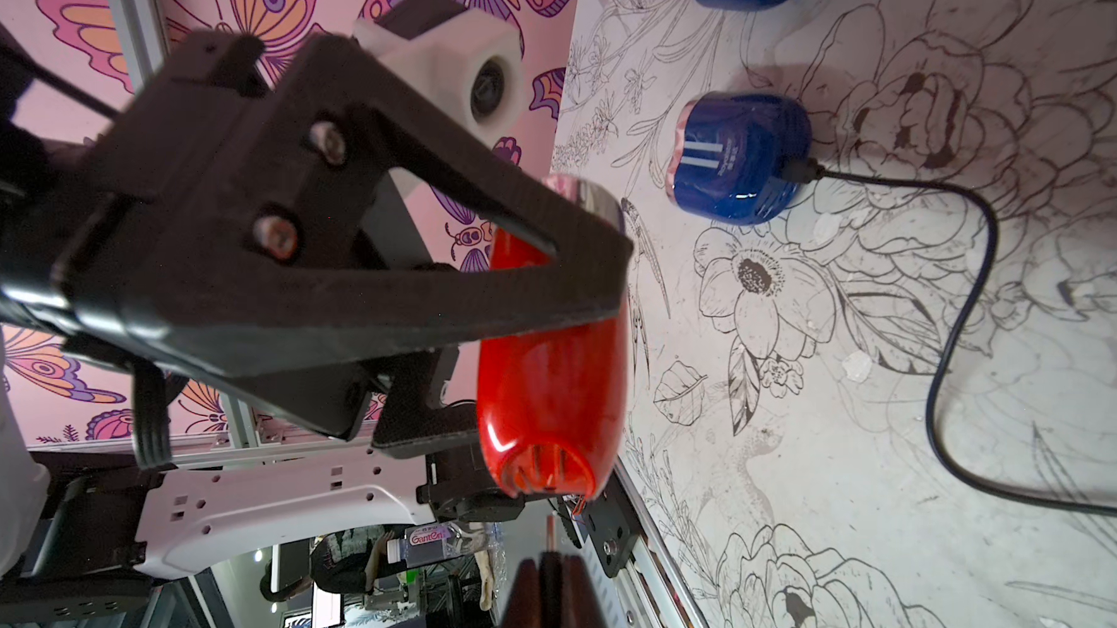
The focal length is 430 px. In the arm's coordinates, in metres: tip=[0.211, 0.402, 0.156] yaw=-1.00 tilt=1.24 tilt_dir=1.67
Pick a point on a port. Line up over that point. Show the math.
Port: pixel (544, 471)
Spot straight below the gripper: (952, 497)
Error right in the image ~ 0.006 m (measured in the arm's xy plane; from this camera angle, the point appears left of the landing spot)
Error up in the image ~ 0.026 m
Image right, in the arm's axes = (cos(yaw), sin(yaw)) = (cos(-1.00), sin(-1.00)) = (0.540, -0.841)
Image up, in the arm's axes = (-sin(yaw), cos(yaw)) = (0.841, 0.540)
Move = error right * image right + error up * image up = 0.006 * (0.540, -0.841) + 0.026 * (0.841, 0.540) = (0.025, 0.009) m
New position = tip + move = (0.211, 0.402) + (0.025, 0.009) = (0.236, 0.411) m
Distance to move = sqrt(0.025**2 + 0.009**2) = 0.027 m
Lined up to begin with (within 0.02 m)? 0.027 >= 0.02, so no
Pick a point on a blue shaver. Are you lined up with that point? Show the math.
Blue shaver: pixel (740, 157)
Spot straight below the gripper: (952, 497)
Error right in the image ~ -0.064 m
Error up in the image ~ 0.127 m
Image right, in the arm's axes = (cos(yaw), sin(yaw)) = (cos(-1.00), sin(-1.00)) = (0.540, -0.841)
Image up, in the arm's axes = (-sin(yaw), cos(yaw)) = (0.841, 0.540)
Move = error right * image right + error up * image up = -0.064 * (0.540, -0.841) + 0.127 * (0.841, 0.540) = (0.072, 0.122) m
New position = tip + move = (0.211, 0.402) + (0.072, 0.122) = (0.283, 0.524) m
Distance to move = sqrt(0.072**2 + 0.122**2) = 0.142 m
Lined up (within 0.02 m)? 0.142 >= 0.02, so no
